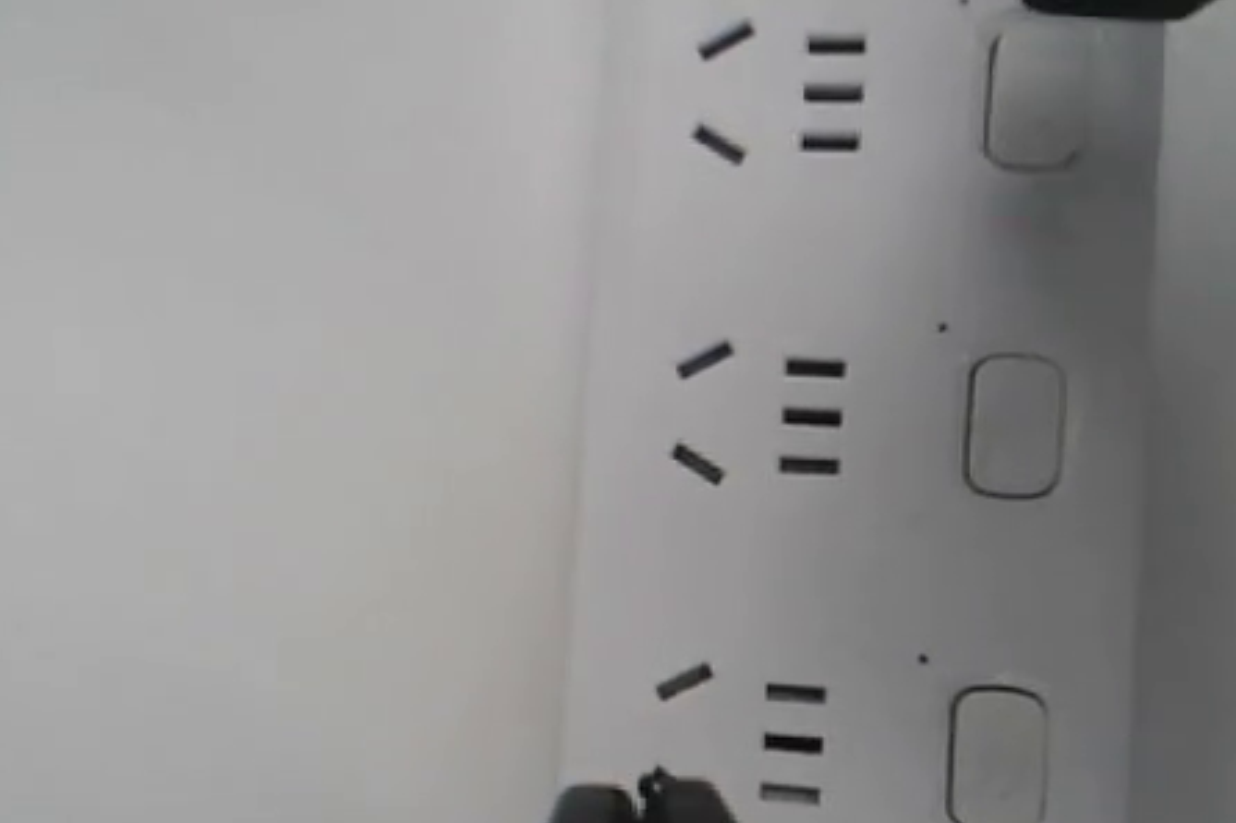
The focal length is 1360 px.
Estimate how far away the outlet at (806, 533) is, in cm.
17.4
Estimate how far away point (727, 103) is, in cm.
18.4
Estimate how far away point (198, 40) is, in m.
0.23
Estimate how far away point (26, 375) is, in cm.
22.5
